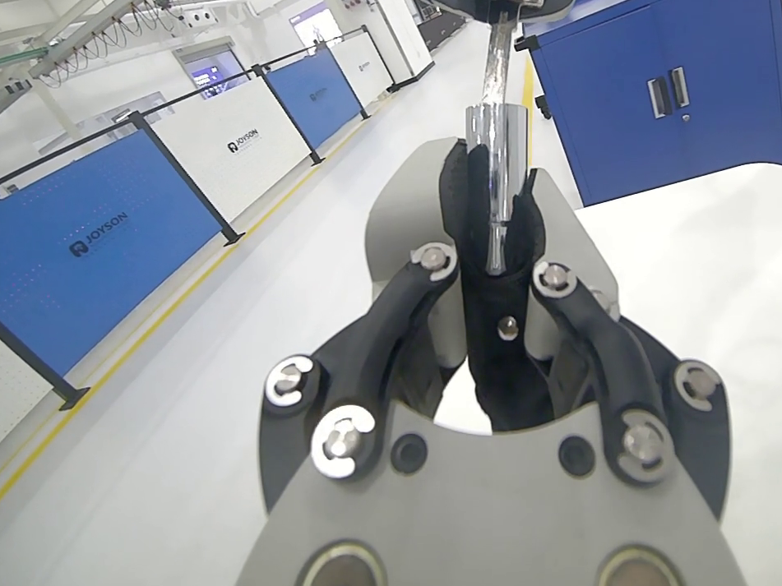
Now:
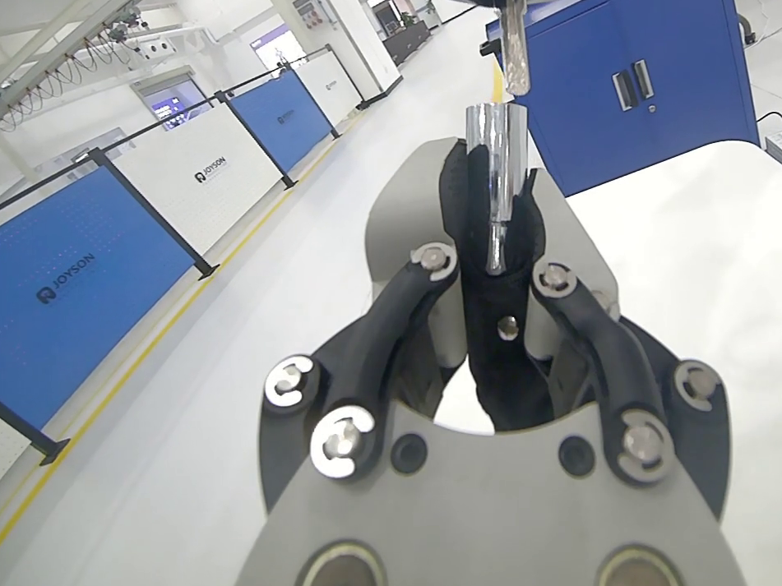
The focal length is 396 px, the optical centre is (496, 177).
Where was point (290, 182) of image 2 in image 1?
[318, 159]
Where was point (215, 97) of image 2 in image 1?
[252, 70]
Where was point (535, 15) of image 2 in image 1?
[574, 13]
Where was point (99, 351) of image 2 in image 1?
[125, 306]
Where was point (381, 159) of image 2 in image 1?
[407, 144]
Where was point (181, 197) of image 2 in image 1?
[213, 165]
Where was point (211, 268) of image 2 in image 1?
[237, 235]
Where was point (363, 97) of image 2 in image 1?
[394, 80]
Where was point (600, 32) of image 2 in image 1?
[639, 36]
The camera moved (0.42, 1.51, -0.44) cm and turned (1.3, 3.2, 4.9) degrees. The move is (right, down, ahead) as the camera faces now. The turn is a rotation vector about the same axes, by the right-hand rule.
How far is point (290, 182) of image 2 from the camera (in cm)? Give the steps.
In image 1: (318, 159)
Lens distortion: small
With the camera's turn undone = (318, 159) rotated by (-1.3, -3.2, -4.9) degrees = (290, 184)
Disparity in y = 184 - 182 = 2 px, too small to triangulate
Estimated depth ~ 413.9 cm
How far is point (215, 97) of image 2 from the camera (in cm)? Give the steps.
In image 1: (252, 70)
Lens distortion: too large to triangulate
Estimated depth ~ 362.7 cm
